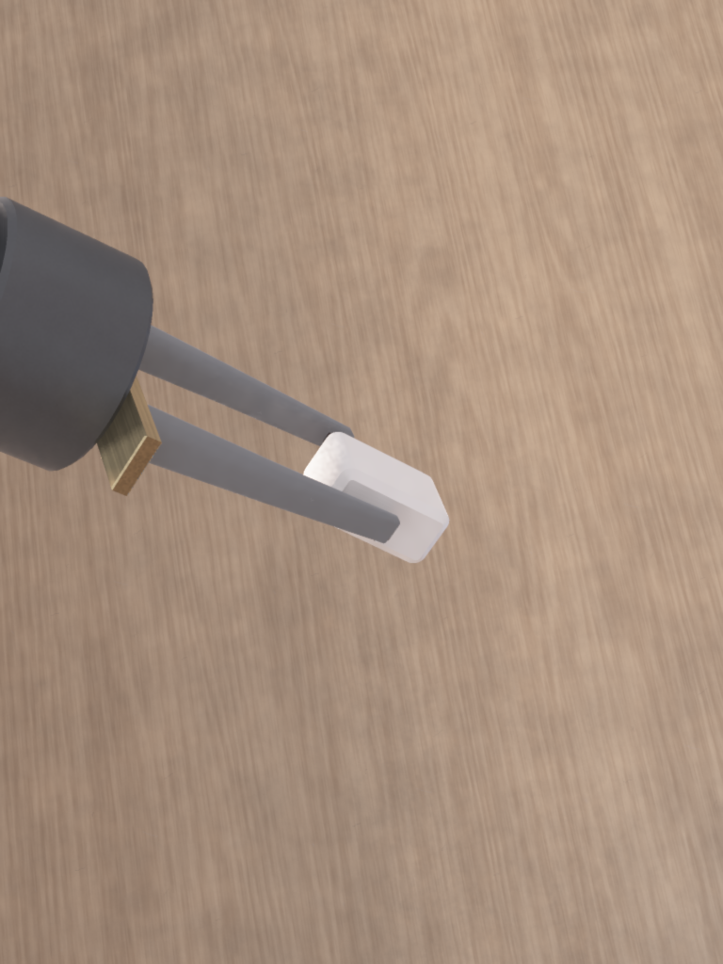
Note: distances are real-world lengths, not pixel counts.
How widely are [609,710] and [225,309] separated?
24.34 inches

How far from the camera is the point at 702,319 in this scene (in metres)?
2.137

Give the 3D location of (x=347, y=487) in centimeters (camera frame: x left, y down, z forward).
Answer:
(0.5, 0.2, 64.2)

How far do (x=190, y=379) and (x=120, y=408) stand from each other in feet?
0.247

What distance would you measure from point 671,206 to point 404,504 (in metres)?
1.624

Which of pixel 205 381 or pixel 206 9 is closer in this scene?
pixel 205 381

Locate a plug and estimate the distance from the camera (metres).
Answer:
[384, 492], 0.647 metres

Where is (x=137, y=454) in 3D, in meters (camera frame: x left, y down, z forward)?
(0.066, -0.008, 0.568)

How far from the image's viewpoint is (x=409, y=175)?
2.228m

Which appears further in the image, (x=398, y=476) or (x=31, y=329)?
(x=398, y=476)

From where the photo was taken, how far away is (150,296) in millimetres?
593

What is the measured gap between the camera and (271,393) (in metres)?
0.674

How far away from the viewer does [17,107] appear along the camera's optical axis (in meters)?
2.276

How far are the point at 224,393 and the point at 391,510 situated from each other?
0.235 feet

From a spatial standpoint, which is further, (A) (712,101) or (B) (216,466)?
(A) (712,101)

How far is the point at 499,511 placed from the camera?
2034mm

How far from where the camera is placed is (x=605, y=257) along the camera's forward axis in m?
2.175

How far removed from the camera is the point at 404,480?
0.661 metres
